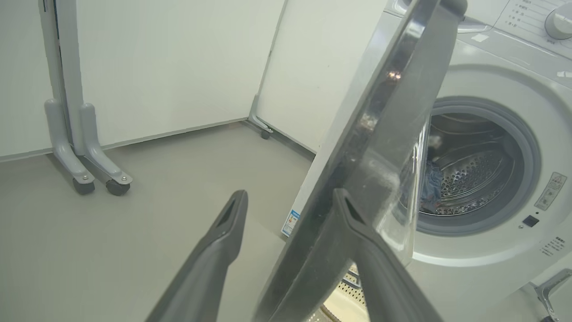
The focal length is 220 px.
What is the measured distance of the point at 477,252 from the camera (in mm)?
468

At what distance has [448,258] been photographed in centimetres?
49.9

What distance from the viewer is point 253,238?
0.632m

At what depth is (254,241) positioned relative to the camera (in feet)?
2.050

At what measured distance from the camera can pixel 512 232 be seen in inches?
16.79

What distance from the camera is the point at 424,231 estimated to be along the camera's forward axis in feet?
1.739

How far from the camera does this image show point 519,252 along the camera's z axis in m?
0.427

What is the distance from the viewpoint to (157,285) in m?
0.429
